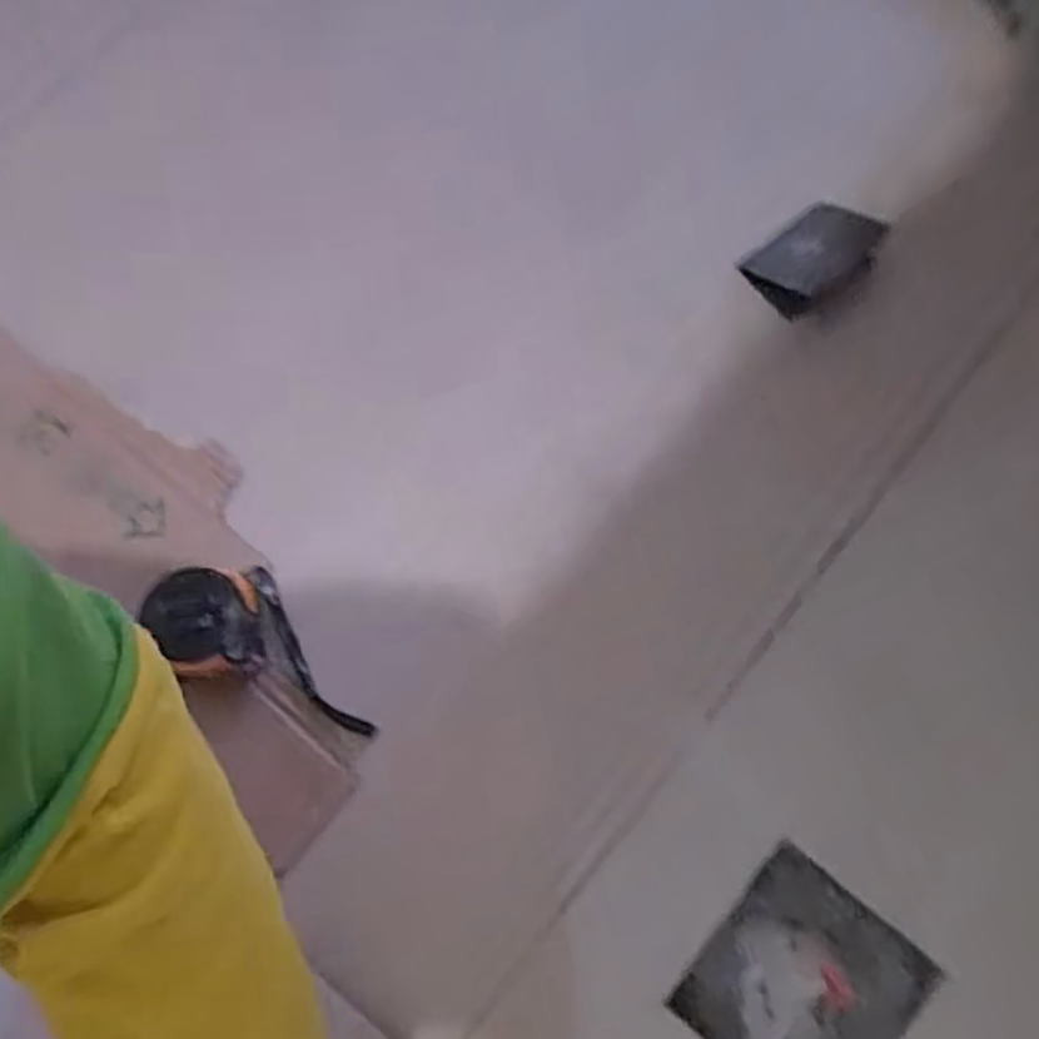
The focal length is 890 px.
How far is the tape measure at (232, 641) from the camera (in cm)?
48.4
